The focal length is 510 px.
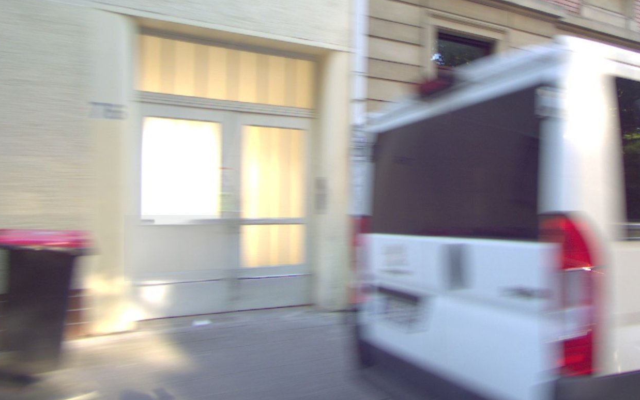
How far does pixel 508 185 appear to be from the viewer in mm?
2096

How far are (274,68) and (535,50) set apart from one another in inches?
238

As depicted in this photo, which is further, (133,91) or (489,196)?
(133,91)

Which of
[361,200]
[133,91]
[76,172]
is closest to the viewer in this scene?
[361,200]

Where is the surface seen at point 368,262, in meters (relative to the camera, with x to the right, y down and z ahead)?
(0.33, 0.39, 3.32)

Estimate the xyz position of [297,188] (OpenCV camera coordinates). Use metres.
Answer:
(-0.30, -0.16, 7.23)

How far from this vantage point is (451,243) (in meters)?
2.51

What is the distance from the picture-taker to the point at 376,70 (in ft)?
20.8

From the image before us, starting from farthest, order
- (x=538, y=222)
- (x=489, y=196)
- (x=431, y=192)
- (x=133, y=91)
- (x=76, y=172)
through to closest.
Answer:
1. (x=133, y=91)
2. (x=76, y=172)
3. (x=431, y=192)
4. (x=489, y=196)
5. (x=538, y=222)

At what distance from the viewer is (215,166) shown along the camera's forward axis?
6077mm

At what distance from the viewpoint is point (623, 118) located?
1842 millimetres

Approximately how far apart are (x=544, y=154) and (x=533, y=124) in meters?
0.23

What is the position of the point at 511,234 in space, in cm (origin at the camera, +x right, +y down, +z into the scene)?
(83, 14, 212)

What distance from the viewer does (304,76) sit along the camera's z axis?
23.0 feet

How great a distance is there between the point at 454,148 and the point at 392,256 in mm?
766

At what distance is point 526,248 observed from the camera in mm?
2050

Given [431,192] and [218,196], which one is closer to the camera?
[431,192]

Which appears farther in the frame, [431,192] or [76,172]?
[76,172]

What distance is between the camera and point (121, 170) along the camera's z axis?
532 cm

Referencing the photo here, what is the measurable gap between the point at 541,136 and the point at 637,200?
1.56 feet

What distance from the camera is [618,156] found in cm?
194

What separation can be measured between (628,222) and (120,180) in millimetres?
4663

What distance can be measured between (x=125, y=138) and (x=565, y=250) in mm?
4624
